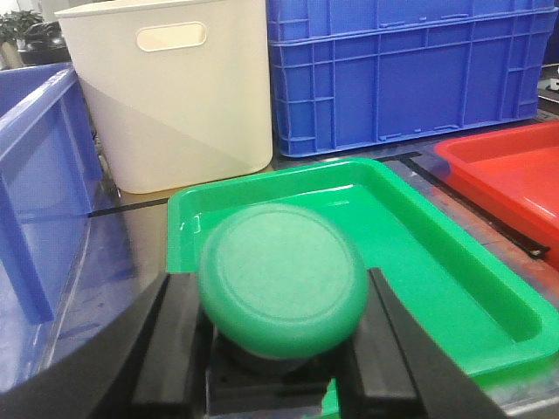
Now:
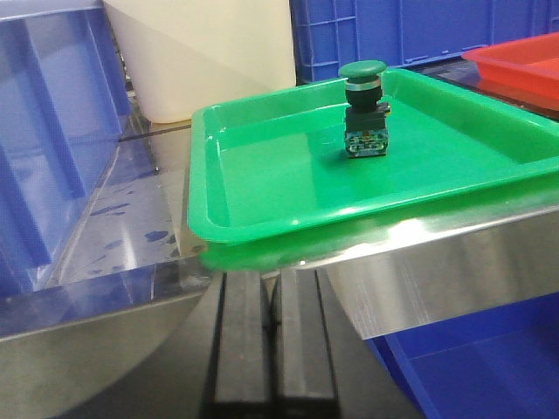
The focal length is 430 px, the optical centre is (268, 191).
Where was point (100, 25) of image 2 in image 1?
[73, 97]
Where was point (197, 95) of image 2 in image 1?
[173, 169]
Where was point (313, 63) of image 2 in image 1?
[290, 137]
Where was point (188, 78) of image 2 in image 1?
[163, 154]
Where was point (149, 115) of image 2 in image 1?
[121, 186]
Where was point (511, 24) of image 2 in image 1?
[481, 106]
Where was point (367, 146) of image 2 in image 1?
hidden
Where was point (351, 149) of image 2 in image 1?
hidden
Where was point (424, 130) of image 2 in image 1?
[397, 246]
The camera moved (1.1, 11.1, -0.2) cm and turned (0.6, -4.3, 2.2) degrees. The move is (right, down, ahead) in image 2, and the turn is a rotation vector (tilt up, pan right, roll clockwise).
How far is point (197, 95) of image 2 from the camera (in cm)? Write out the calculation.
In image 1: (173, 169)
Lens distortion: small
Corrected for the turn = (173, 169) rotated by (-0.6, 4.3, -2.2) degrees = (206, 177)
Disparity in y = 177 - 95 = 82 px
Pixels from centre = 177 - 191 = -14 px
Depth = (focal length * move down - pixels from centre * move ahead) / disparity = (430 * 11.1 - (-14) * (-0.2)) / 82 = (4773 - 2.8) / 82 = 4770.2 / 82 = 58.2 cm
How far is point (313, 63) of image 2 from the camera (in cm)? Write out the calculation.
In image 1: (290, 137)
Lens distortion: small
Corrected for the turn = (290, 137) rotated by (-0.6, 4.3, -2.2) degrees = (320, 140)
Disparity in y = 140 - 63 = 77 px
Pixels from centre = 140 - 191 = -51 px
Depth = (focal length * move down - pixels from centre * move ahead) / disparity = (430 * 11.1 - (-51) * (-0.2)) / 77 = (4773 - 10.2) / 77 = 4762.8 / 77 = 61.9 cm
